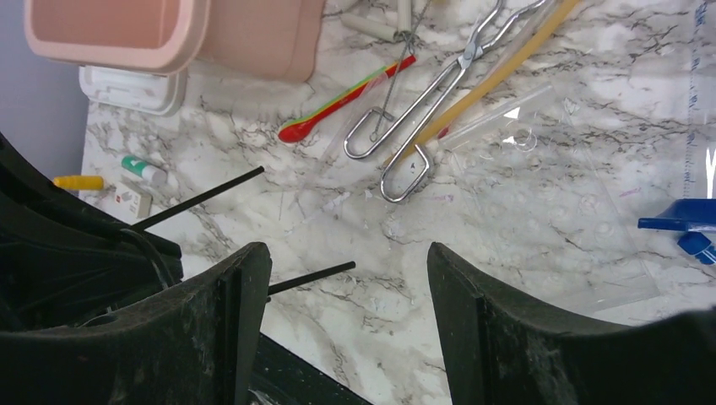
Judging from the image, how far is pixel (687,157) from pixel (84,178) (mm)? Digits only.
645

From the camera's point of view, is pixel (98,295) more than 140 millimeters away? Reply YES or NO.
YES

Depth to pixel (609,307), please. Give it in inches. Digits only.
9

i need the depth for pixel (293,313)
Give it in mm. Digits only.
360

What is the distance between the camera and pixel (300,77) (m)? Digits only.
0.32

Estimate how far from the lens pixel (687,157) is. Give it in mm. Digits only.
210

